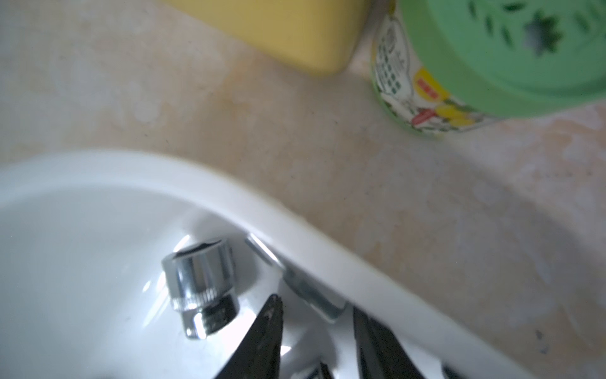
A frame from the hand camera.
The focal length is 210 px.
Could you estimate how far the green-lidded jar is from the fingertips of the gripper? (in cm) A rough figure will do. 10 cm
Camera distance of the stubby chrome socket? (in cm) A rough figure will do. 8 cm
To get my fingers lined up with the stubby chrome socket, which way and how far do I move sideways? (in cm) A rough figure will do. 4 cm left
